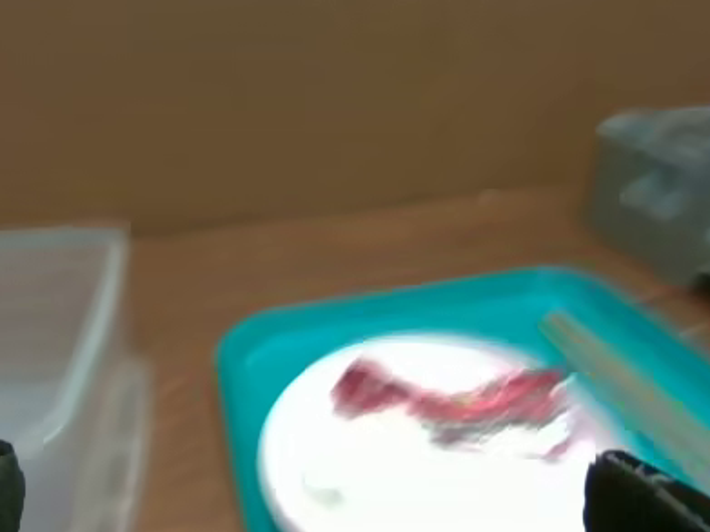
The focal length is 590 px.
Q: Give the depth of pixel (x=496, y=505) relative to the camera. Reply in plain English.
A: From the viewpoint of this photo, pixel (x=496, y=505) is 11.8 inches away.
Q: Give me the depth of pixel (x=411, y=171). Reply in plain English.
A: The distance from the camera to pixel (x=411, y=171) comes out to 26.0 inches.
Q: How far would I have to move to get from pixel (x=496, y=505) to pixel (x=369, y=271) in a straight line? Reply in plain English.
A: Straight-line distance, pixel (x=496, y=505) to pixel (x=369, y=271): 10.4 inches.
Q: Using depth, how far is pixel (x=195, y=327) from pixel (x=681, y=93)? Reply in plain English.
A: The Euclidean distance from pixel (x=195, y=327) to pixel (x=681, y=93) measures 25.1 inches.
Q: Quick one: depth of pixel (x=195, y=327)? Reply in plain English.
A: The photo places pixel (x=195, y=327) at a depth of 17.5 inches.
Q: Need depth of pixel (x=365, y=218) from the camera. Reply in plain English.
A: In camera coordinates, pixel (x=365, y=218) has a depth of 24.7 inches.
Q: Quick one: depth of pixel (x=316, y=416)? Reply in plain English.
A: Pixel (x=316, y=416) has a depth from the camera of 13.6 inches.
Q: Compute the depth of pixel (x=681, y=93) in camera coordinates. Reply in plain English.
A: Pixel (x=681, y=93) appears at a camera distance of 28.7 inches.
